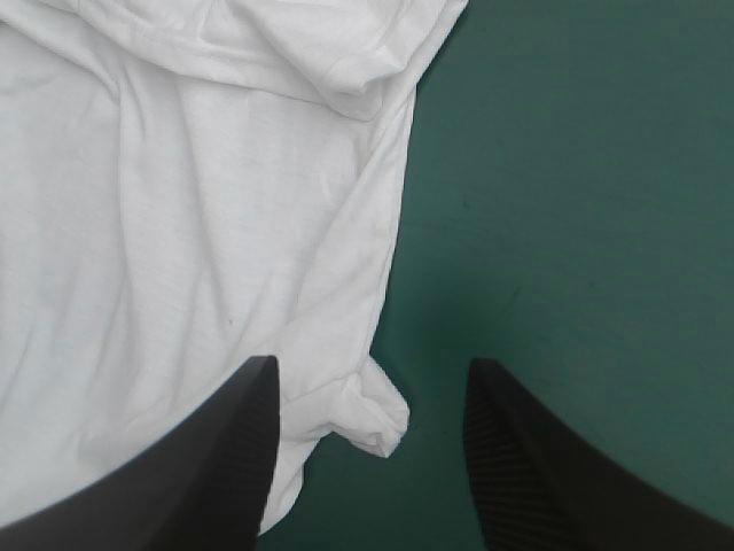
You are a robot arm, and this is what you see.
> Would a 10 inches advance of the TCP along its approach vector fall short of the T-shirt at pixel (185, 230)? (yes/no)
No.
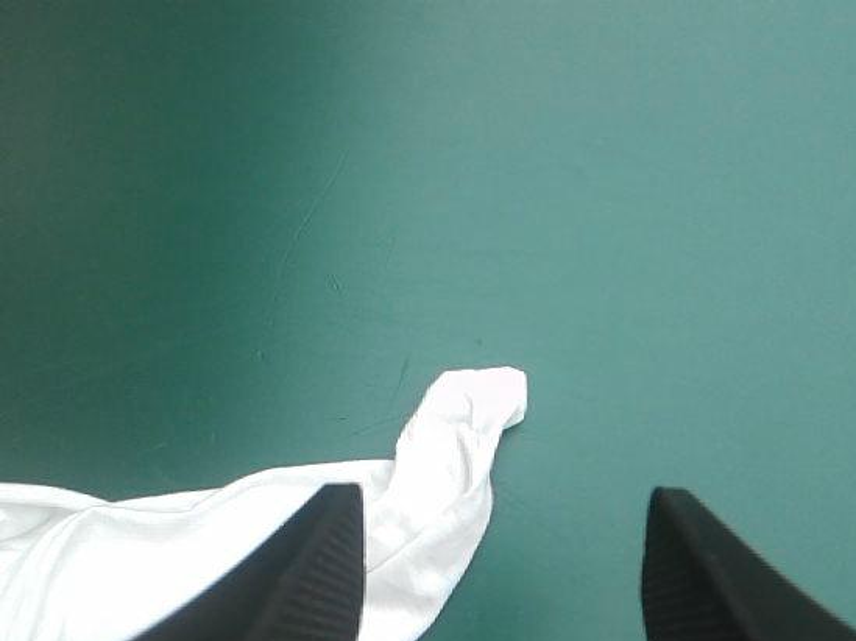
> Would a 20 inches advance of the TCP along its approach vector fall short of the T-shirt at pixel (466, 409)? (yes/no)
No.
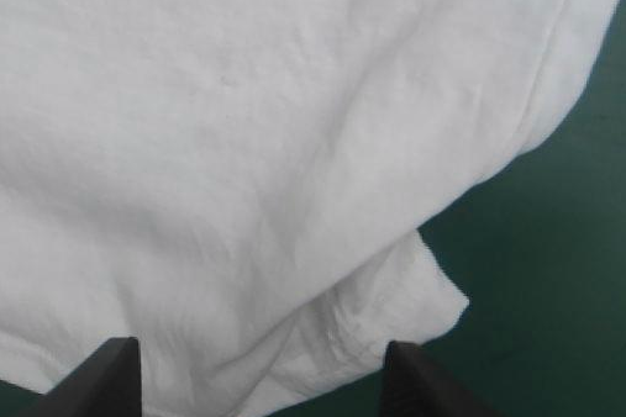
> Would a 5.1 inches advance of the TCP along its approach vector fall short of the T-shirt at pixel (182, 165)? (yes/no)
No.
